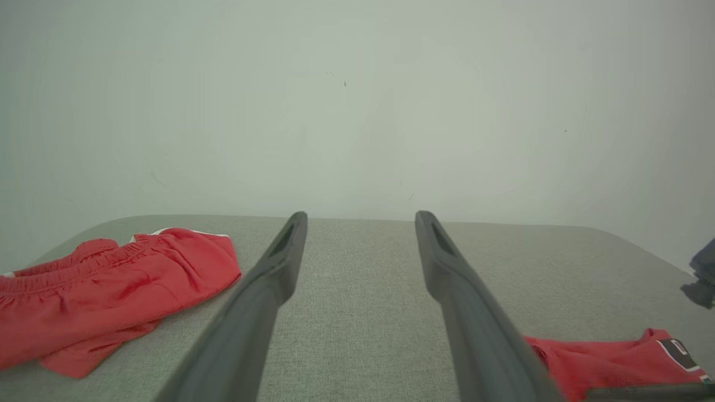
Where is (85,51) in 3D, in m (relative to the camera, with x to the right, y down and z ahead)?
(-0.536, -0.319, 0.489)

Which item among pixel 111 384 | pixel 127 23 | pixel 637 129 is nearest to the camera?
pixel 111 384

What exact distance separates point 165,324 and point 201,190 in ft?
1.456

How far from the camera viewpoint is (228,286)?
0.961 feet

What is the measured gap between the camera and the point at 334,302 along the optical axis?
0.955ft

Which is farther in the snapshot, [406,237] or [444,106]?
[444,106]

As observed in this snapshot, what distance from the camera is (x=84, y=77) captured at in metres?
0.505

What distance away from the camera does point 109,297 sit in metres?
0.230

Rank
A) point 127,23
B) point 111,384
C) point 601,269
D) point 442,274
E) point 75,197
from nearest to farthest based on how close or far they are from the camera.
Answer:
point 442,274
point 111,384
point 601,269
point 127,23
point 75,197

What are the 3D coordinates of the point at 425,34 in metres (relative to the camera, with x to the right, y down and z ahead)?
(0.137, -0.374, 0.553)

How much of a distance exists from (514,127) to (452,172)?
7.15 inches

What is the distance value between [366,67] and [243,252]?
0.447 meters

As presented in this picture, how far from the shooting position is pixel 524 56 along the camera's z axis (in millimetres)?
591

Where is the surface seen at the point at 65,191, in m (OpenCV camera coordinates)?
(-0.673, -0.052, 0.579)

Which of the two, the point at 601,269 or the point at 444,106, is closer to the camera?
the point at 601,269

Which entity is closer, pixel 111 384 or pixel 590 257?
pixel 111 384

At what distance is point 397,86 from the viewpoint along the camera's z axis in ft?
1.918

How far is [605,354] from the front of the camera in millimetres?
244

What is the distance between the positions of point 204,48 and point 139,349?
54.5 centimetres

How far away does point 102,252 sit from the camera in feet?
0.857

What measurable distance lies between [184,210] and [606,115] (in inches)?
42.45

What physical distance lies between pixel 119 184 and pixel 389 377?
707 mm

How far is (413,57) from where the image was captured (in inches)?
22.29
